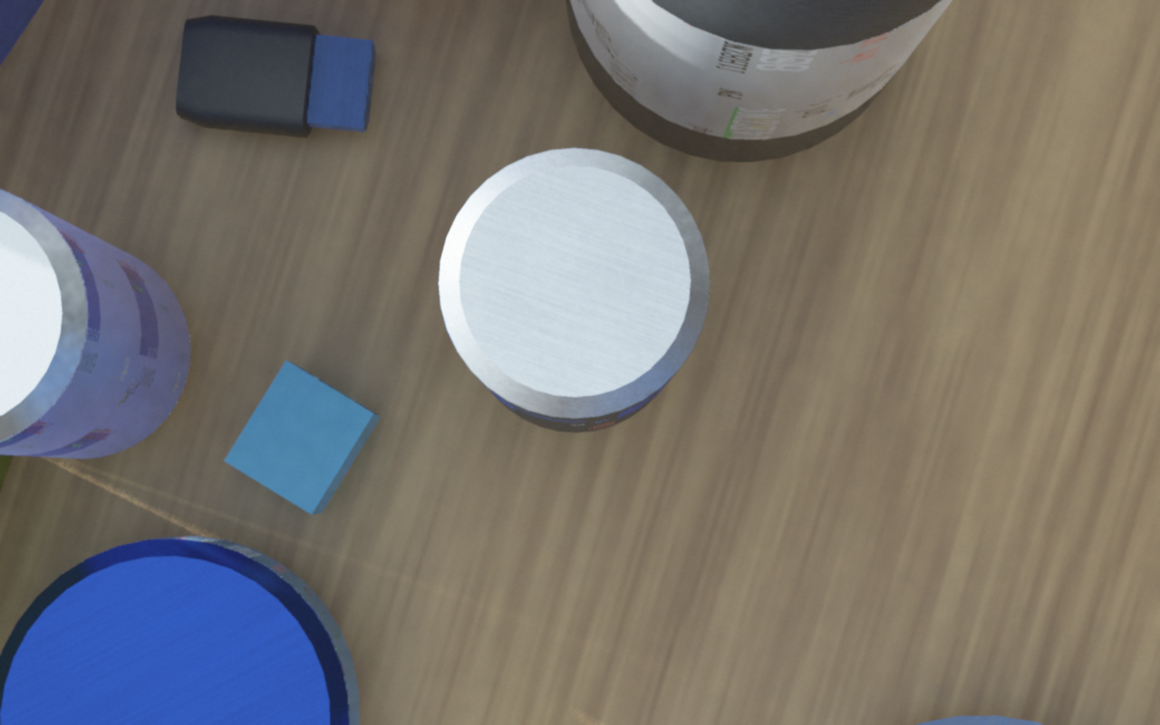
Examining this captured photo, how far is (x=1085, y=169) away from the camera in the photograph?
1.972 ft

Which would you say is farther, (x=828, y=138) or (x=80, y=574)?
(x=828, y=138)

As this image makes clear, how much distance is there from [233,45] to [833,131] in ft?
0.487

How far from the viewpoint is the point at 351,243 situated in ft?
1.969

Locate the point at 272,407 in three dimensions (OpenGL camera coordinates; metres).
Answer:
(-0.074, -0.011, -0.576)

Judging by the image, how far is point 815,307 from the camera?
599mm

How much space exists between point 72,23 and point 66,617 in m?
0.151

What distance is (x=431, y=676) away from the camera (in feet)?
1.950

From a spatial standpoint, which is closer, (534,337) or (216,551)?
(534,337)

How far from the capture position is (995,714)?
0.594m

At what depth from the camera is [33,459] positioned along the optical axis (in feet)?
1.959

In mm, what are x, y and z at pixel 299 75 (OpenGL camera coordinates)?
(-68, 70, -586)

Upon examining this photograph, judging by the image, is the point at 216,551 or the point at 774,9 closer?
the point at 774,9

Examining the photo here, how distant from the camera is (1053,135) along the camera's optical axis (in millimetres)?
601

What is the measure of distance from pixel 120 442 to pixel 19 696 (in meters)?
0.064

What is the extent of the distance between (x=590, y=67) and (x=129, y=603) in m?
0.170

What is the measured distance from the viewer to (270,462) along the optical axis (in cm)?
57.5
